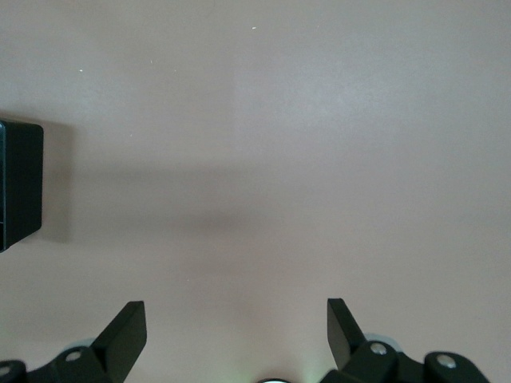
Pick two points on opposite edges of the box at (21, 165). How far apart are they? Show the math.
Physical span ≈ 22.2 cm
Endpoints: (21, 122), (21, 239)
Span in pixels = 239 − 122 = 117 px
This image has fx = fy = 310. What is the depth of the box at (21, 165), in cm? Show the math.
Depth = focal length × physical span ÷ span in pixels = 310 × 22.2 ÷ 117 = 58.8 cm
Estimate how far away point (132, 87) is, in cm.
57.4
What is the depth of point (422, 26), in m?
0.525
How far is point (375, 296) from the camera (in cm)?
63.8
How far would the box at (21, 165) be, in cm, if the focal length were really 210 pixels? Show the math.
Depth = focal length × physical span ÷ span in pixels = 210 × 22.2 ÷ 117 = 39.8 cm
